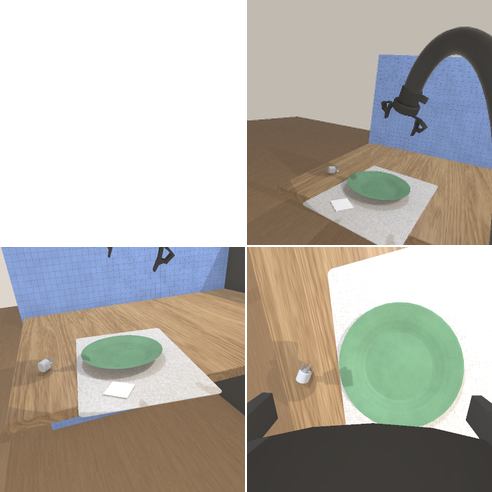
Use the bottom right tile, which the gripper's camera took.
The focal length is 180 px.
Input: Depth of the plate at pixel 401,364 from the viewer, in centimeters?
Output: ~32.5 cm
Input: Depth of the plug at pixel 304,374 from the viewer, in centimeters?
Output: ~38.7 cm
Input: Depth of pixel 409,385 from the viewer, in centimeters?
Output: ~32.5 cm
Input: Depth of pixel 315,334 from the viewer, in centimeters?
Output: ~39.2 cm
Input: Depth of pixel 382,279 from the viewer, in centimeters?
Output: ~32.0 cm
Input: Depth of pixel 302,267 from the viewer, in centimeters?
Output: ~38.1 cm
